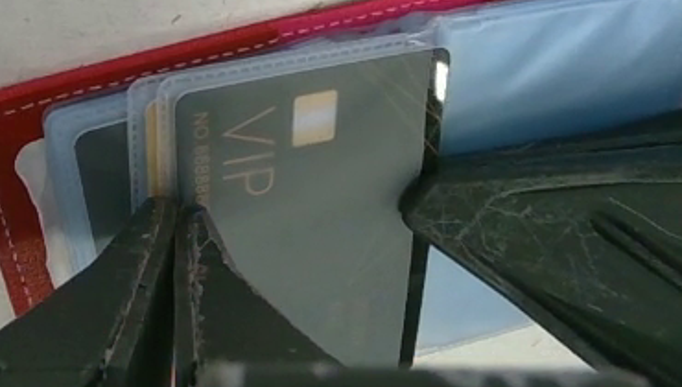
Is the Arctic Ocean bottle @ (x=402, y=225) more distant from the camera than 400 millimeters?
Arctic Ocean bottle not found
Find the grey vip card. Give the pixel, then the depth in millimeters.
(x=310, y=209), 165 millimeters
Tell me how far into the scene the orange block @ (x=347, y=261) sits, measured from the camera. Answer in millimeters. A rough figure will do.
No orange block visible
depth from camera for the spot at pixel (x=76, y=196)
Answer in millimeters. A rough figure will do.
140
